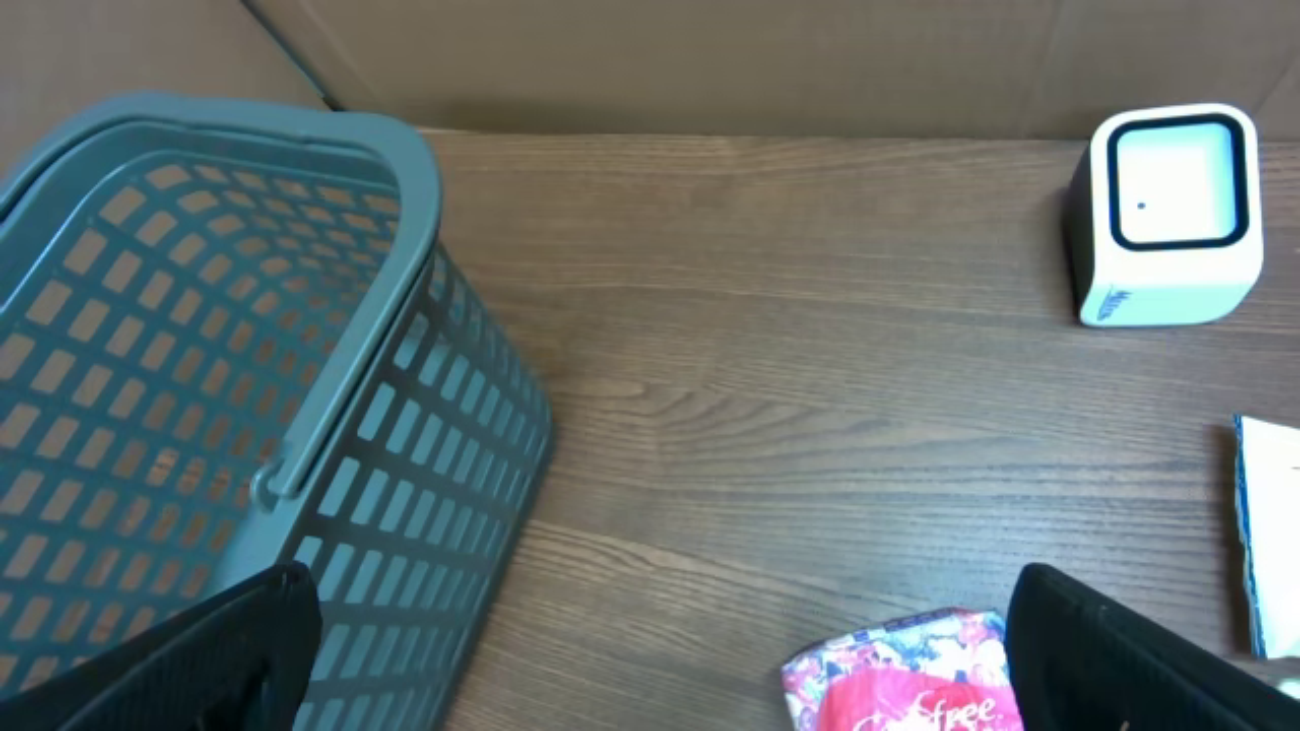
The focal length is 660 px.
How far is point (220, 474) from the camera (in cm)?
50.5
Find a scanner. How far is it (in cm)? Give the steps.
Position in the image: (1166, 214)
Edges: (1155, 109), (1171, 326)
Apparent size = √((1171 - 1155)² + (326 - 109)²) = 218 px
Actual size ≈ 14.2 cm
Depth = focal length · actual size / apparent size = 660 · 14.2 / 218 = 43.0 cm
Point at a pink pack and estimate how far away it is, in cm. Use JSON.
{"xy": [917, 681], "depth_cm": 35.7}
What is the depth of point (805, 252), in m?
0.55
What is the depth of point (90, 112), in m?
0.39
